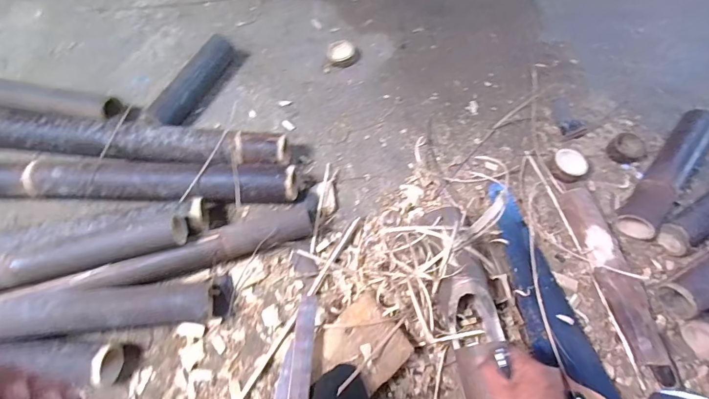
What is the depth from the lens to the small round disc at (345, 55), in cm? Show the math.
Edges: (326, 53), (360, 53)
Real size across the line of sight ~ 7.5 cm
Size in pixels = 360 - 326 = 34 px
Focal length ~ 380 px
Depth = focal length * real size / size in pixels = 380 * 7.5 / 34 = 83.8 cm
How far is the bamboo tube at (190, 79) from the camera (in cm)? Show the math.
Edges: (229, 41), (156, 123)
Real size across the line of sight ~ 23.1 cm
Size in pixels = sqrt((229 - 156)**2 + (123 - 41)**2) = 110 px
Depth = focal length * real size / size in pixels = 380 * 23.1 / 110 = 79.8 cm
